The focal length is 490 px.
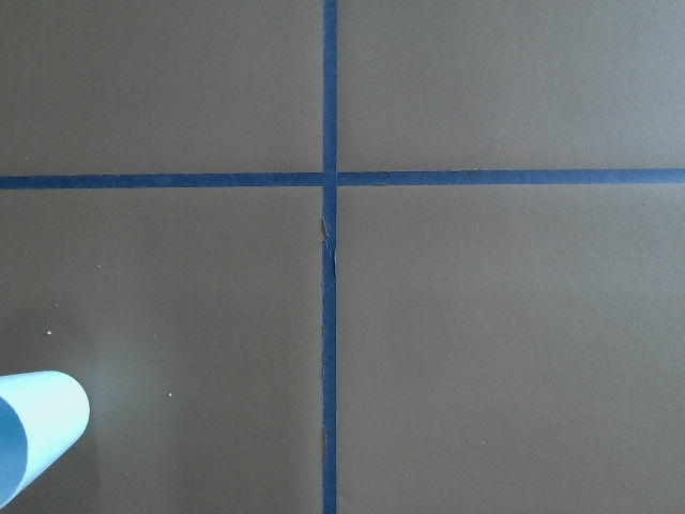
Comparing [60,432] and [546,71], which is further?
[546,71]

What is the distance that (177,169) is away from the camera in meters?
0.361

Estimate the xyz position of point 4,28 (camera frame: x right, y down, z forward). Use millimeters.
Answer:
(-253, -169, 366)

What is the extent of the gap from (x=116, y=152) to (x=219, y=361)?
171 mm

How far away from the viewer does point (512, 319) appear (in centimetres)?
35.2

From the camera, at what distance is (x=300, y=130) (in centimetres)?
35.9

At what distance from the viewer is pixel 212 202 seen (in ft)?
1.181

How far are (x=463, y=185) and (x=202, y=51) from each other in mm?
213

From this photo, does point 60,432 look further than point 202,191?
No

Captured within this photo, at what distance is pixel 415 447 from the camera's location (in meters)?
0.353

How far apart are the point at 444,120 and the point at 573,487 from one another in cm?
27.7

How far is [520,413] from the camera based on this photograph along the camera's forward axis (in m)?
0.351

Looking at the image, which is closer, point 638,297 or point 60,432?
point 60,432

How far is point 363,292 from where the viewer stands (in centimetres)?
35.6

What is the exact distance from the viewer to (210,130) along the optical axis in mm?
361

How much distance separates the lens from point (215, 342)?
0.359m

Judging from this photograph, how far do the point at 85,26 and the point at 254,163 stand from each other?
0.163 meters

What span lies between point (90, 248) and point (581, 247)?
1.164 ft

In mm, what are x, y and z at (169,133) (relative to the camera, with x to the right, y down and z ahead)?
(-127, -89, 362)

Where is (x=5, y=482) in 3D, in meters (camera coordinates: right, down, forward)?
(-0.192, 0.129, 0.279)

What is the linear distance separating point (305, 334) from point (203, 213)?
115 mm
